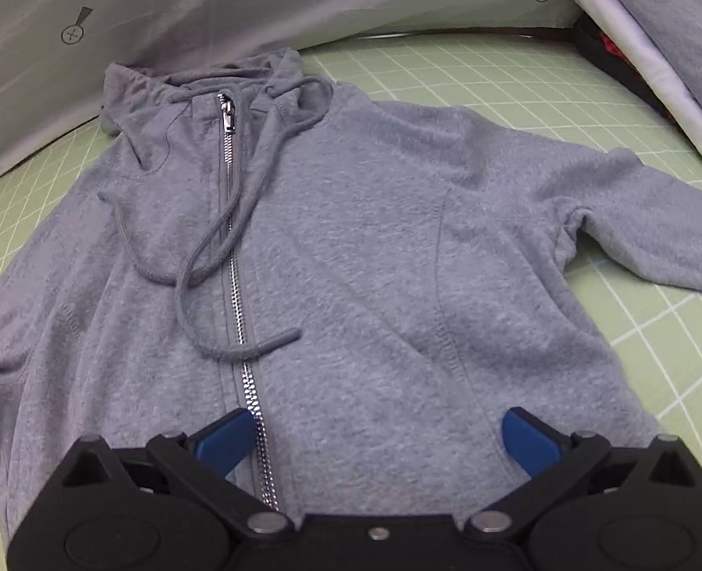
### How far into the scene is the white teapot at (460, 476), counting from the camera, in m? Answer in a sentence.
I can't see the white teapot here.

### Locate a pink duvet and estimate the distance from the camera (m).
I can't spot any pink duvet.

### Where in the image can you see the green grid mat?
(681, 373)

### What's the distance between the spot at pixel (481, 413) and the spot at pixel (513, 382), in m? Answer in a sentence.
My estimate is 0.019 m.

